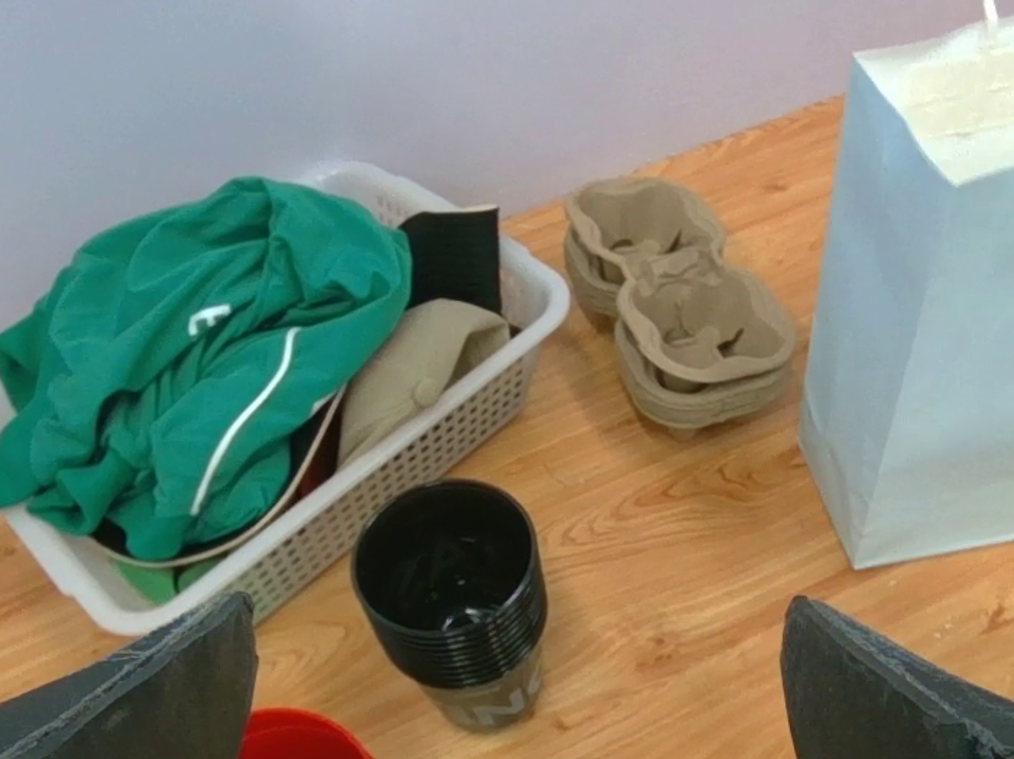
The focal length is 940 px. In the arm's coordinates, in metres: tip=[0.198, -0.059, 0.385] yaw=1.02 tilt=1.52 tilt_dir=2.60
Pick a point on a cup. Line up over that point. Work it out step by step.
Cup: pixel (452, 596)
Where the gripper would land: below the picture
Offset right in the picture ≈ -0.082 m
Offset up in the picture ≈ 0.198 m
Picture right, in the arm's axes = (cos(yaw), sin(yaw)) = (cos(1.02), sin(1.02)) = (0.523, 0.852)
Picture up, in the arm's axes = (-sin(yaw), cos(yaw)) = (-0.852, 0.523)
Move = offset right · picture right + offset up · picture up = -0.082 · (0.523, 0.852) + 0.198 · (-0.852, 0.523) = (-0.212, 0.034) m
Goal = tip + move = (0.198, -0.059) + (-0.212, 0.034) = (-0.014, -0.025) m
Length of the move = √((-0.212)² + 0.034²) = 0.215 m
Lined up already (within 0.02 m)? 0.215 ≥ 0.02, so no
